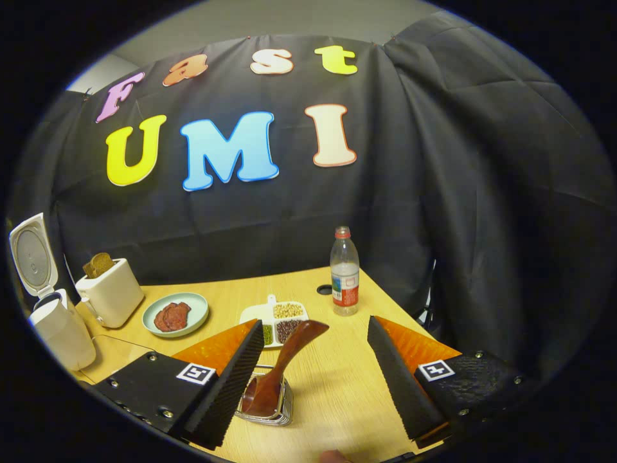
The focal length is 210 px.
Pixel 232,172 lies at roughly 69.3 cm from the camera.
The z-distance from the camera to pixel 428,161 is 60.9 cm.
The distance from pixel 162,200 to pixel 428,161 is 101.5 cm.
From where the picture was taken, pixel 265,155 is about 70.5 cm away.
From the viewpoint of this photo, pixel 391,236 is 75.5 cm away.
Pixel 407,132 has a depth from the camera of 66.2 cm.
